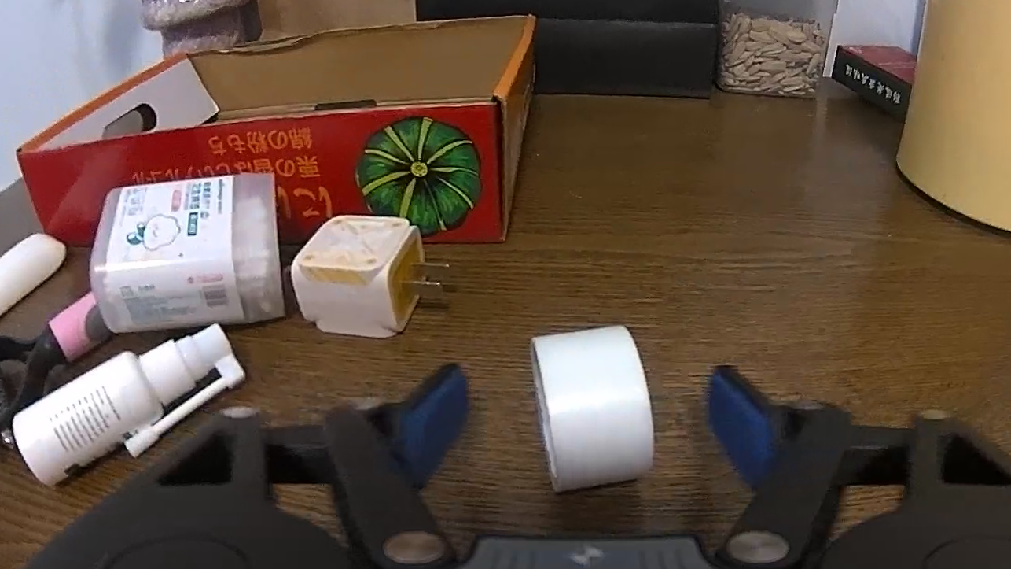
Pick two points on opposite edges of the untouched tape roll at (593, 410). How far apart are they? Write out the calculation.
Actual size ≈ 4.3 cm
Opposite edges: (584, 330), (605, 485)
Size in pixels = √((605 − 584)² + (485 − 330)²) = 156 px
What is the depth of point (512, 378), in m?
0.204
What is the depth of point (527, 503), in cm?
15.8
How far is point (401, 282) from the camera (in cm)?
21.7
